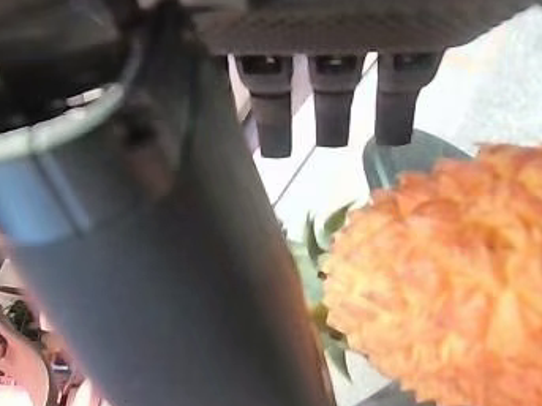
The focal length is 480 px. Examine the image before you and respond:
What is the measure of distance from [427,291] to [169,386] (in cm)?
6.2

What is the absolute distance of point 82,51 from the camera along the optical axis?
51mm

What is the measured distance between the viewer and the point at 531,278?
9.6 centimetres

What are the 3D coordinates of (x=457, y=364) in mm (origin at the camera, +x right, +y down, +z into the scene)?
(40, 34, 102)

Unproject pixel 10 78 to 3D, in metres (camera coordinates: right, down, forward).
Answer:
(-0.028, -0.013, 0.052)

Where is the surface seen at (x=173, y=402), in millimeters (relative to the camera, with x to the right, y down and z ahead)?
(-13, 27, 67)

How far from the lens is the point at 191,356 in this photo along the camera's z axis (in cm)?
6.3

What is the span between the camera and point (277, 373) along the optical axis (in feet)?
0.245

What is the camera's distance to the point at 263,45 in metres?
0.075

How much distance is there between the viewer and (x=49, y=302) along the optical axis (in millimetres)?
56

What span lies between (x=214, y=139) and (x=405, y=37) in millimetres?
35

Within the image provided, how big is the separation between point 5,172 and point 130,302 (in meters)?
0.019

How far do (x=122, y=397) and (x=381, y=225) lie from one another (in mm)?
72

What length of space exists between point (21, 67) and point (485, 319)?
0.094 meters

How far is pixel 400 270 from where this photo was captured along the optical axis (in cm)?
11.0

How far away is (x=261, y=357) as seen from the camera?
71 mm

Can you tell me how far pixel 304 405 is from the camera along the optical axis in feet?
0.273

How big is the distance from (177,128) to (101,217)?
0.012 metres
